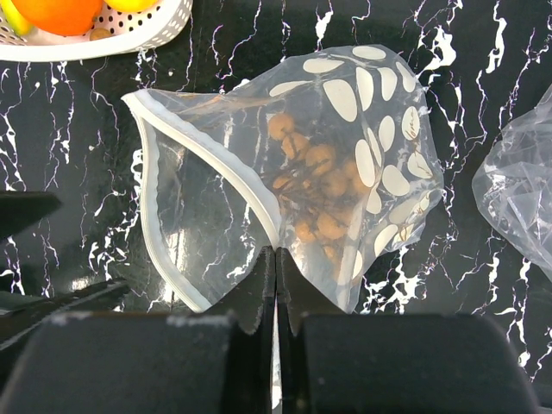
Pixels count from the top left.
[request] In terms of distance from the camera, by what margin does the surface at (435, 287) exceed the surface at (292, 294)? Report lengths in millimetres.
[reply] 293 millimeters
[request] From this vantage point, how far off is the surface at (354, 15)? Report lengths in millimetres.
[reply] 342 millimeters
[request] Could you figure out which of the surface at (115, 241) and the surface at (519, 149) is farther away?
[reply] the surface at (115, 241)
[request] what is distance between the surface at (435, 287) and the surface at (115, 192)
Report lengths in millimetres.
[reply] 387 millimeters
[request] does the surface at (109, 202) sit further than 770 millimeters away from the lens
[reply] no
